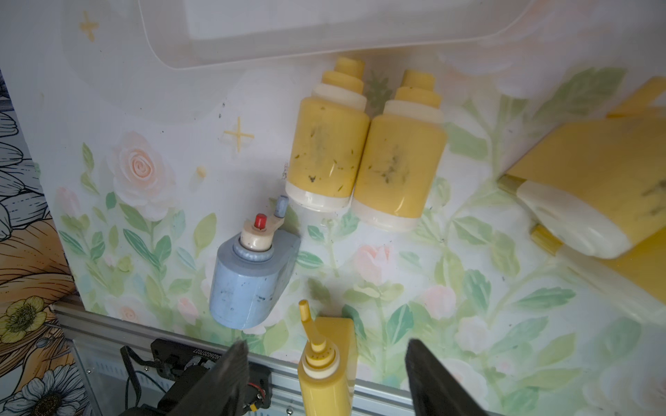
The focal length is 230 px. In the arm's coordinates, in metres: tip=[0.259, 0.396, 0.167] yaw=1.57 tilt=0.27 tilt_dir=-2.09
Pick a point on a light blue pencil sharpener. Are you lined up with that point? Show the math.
Light blue pencil sharpener: at (255, 262)
Spot straight below the gripper: (363, 218)
Gap right in the picture ≈ -0.082 m
Gap up in the picture ≈ -0.019 m
Picture right, in the arm's axes = (cos(yaw), sin(yaw)) = (cos(1.57), sin(1.57)) = (0.001, 1.000)
Picture up, in the arm's axes = (-sin(yaw), cos(yaw)) = (-1.000, 0.001)
Move = gap right · picture right + gap up · picture up = -0.082 · (0.001, 1.000) + (-0.019) · (-1.000, 0.001) = (0.019, -0.082) m
New position = tip + move = (0.259, 0.396) + (0.019, -0.082) = (0.278, 0.314) m
Length of the move = √(0.019² + (-0.082)²) = 0.084 m
Lined up (within 0.02 m)? 0.084 ≥ 0.02, so no
